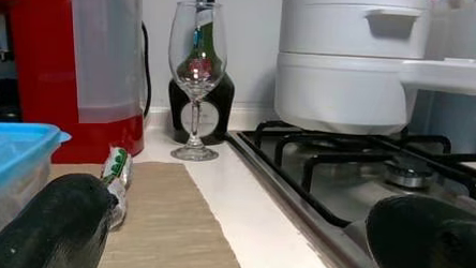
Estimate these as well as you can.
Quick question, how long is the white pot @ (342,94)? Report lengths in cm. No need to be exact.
17 cm
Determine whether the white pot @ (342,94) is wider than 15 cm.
no
